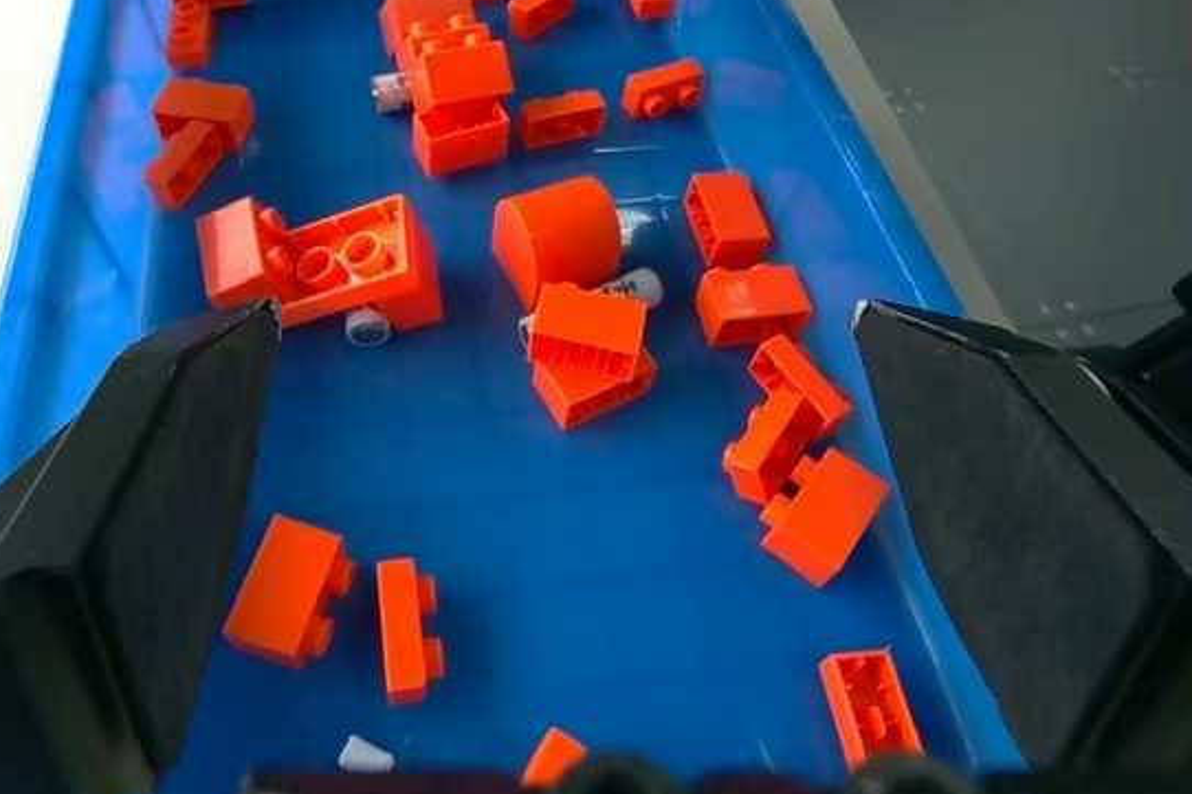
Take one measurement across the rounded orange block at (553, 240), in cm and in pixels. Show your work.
Real size ≈ 4.1 cm
Edges: (500, 261), (619, 215)
Apparent size = √((619 − 500)² + (261 − 215)²) = 128 px
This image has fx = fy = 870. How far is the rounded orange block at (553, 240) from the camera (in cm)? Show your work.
Depth = focal length × real size ÷ apparent size = 870 × 4.1 ÷ 128 = 27.9 cm
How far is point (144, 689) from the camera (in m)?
0.066
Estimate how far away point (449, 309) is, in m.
0.273
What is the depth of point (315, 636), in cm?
20.2
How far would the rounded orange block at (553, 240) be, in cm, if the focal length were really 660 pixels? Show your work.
Depth = focal length × real size ÷ apparent size = 660 × 4.1 ÷ 128 = 21.1 cm
